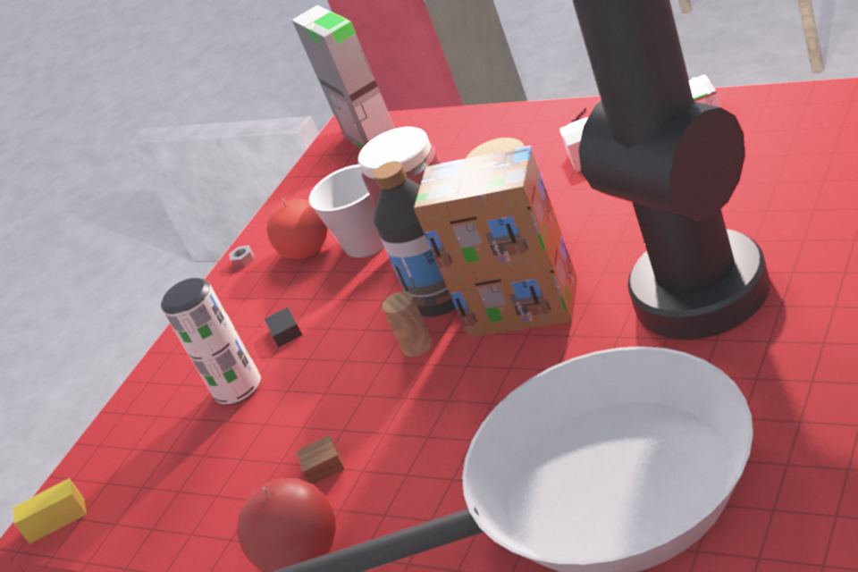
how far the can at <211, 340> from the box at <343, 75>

It comes to 0.44 meters.

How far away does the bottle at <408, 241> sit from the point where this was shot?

Its depth is about 1.31 meters.

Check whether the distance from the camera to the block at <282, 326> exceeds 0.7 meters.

yes

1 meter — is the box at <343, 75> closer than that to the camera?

no

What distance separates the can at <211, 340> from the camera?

It's 1.31 meters away.

